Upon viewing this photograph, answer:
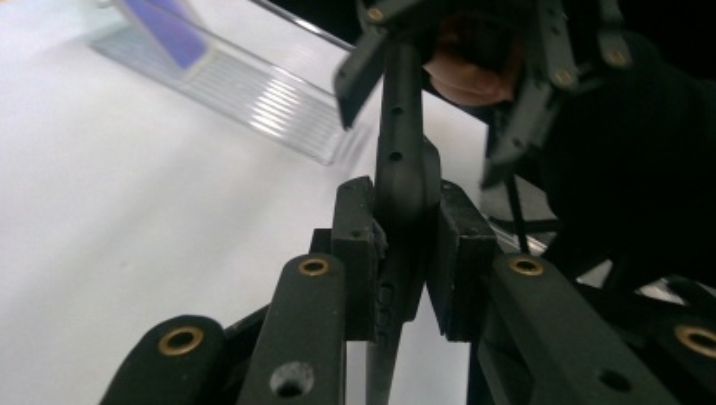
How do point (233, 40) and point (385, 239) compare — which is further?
point (233, 40)

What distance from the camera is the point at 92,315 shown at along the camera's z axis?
0.210 metres

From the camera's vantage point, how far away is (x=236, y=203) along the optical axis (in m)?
0.294

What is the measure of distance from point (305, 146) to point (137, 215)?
0.160 metres

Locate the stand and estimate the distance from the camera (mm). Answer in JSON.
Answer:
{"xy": [250, 92], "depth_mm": 380}

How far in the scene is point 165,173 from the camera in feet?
0.940

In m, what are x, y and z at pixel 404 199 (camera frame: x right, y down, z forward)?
(0.010, -0.001, 0.083)

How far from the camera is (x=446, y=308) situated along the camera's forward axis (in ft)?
0.259

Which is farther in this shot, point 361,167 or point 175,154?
point 361,167

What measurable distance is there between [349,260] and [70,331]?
209 mm

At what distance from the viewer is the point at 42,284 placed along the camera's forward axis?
0.690 feet

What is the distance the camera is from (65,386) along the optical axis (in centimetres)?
18.7

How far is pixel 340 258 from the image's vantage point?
0.075 m

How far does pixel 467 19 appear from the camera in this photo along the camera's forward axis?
199 mm

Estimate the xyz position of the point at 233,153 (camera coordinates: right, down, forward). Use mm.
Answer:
(-108, -43, 325)

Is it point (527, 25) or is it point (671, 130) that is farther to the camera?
point (671, 130)

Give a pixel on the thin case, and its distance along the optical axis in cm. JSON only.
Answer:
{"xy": [404, 170], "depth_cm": 8.4}

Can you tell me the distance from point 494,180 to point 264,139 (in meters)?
0.261

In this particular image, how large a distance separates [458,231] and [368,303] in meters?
0.023
